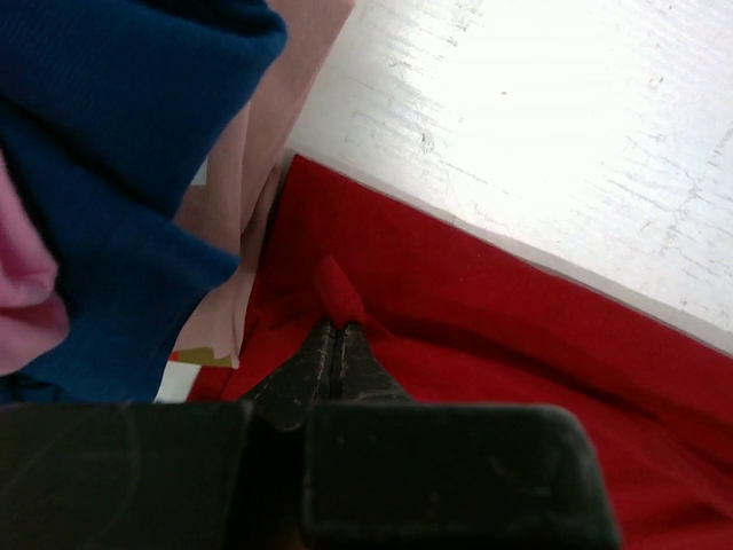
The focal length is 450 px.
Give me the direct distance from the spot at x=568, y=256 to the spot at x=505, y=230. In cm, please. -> 2.9 cm.
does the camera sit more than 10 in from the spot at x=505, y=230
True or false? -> False.
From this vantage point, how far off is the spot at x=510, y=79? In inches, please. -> 6.1 in.
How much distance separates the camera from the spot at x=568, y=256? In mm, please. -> 181 mm.
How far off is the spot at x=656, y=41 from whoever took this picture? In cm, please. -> 14.9 cm.
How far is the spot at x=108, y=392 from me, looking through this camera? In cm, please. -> 13.0 cm.
